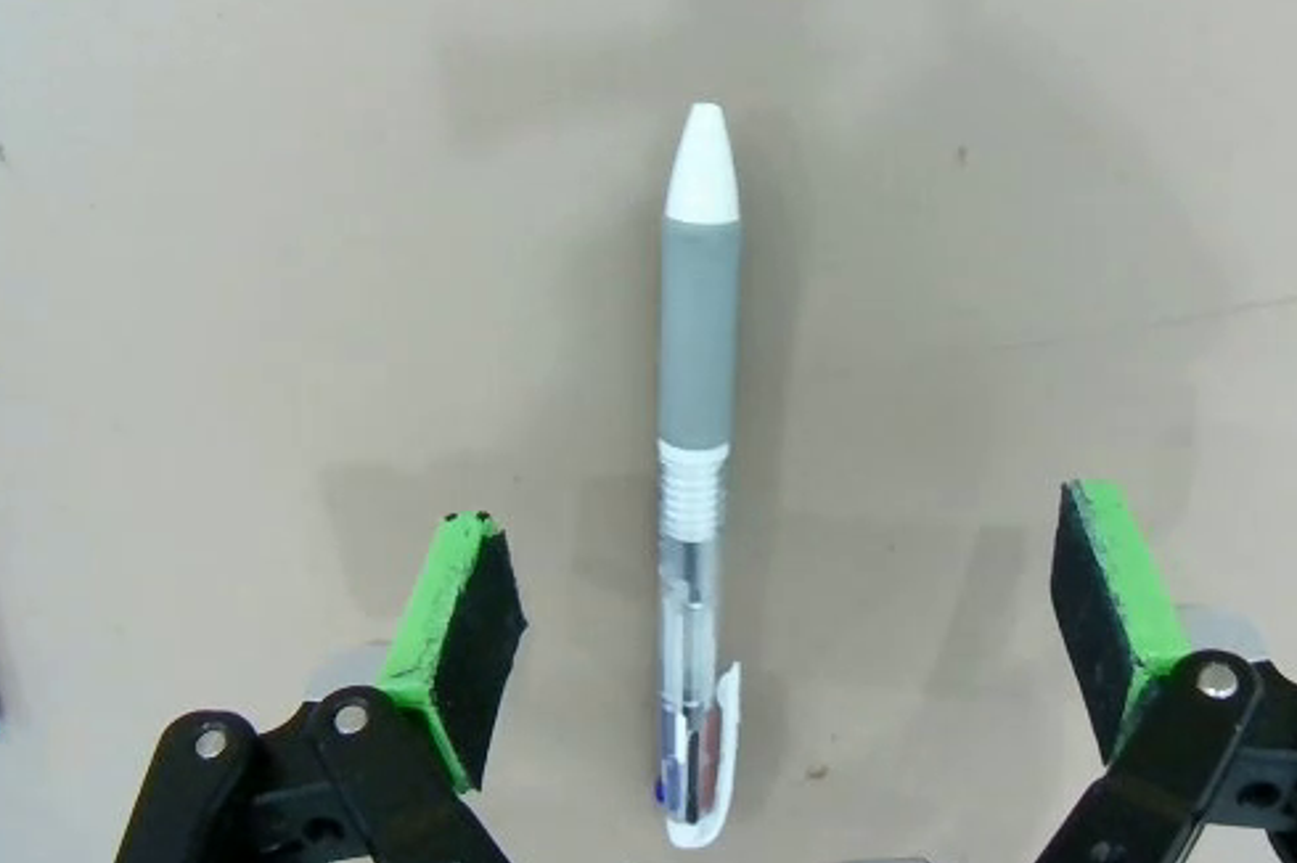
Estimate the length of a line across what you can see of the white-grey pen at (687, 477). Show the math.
Actual size ≈ 1.0 cm
Edge pixels: (656, 477), (723, 477)
Size in the image = 723 − 656 = 67 px
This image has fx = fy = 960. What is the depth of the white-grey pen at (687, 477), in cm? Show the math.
Distance from the camera = focal length × actual size ÷ size in the image = 960 × 1.0 ÷ 67 = 14.3 cm
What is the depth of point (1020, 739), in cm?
18.2
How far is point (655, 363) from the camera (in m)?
0.151
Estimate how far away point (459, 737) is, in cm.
10.1
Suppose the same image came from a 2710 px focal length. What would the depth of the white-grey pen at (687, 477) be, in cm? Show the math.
Distance from the camera = focal length × actual size ÷ size in the image = 2710 × 1.0 ÷ 67 = 40.4 cm
